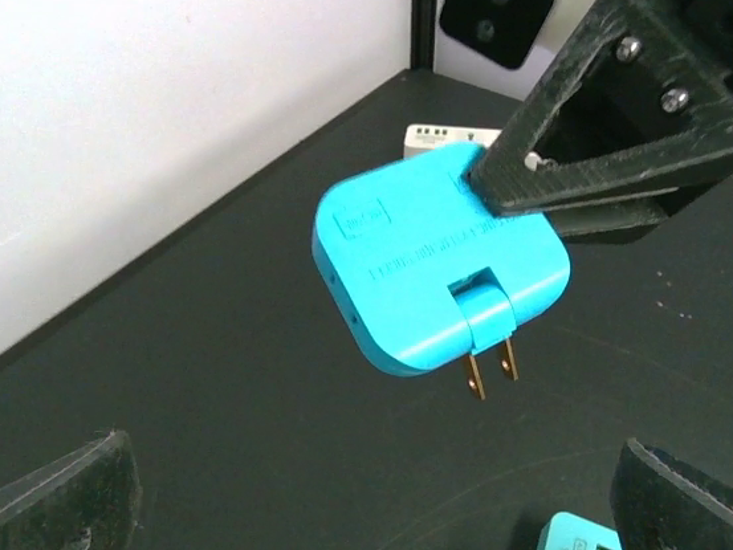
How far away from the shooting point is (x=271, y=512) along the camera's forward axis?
0.376 meters

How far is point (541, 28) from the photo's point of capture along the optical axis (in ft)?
0.673

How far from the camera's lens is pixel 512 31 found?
0.212m

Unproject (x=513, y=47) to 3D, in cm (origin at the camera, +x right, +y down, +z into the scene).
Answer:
(6.1, -9.4, 21.6)

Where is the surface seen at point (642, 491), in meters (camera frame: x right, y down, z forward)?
(0.045, 0.036, 0.083)

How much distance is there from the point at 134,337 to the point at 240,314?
0.101m

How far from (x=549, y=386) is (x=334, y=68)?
0.526 metres

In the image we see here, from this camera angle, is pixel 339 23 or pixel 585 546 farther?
pixel 339 23

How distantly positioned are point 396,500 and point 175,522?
16.3cm

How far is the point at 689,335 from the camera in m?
0.461

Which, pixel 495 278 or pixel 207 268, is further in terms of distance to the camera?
pixel 207 268

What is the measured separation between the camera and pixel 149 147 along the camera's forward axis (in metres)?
0.554

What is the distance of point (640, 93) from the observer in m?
0.162

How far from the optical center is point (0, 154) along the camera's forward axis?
1.447ft

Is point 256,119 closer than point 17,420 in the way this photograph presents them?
No

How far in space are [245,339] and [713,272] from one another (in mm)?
463

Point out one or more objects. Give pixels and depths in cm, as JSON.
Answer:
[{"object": "blue plug", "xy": [438, 276], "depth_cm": 14.0}]

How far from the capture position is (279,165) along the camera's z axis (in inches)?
26.25
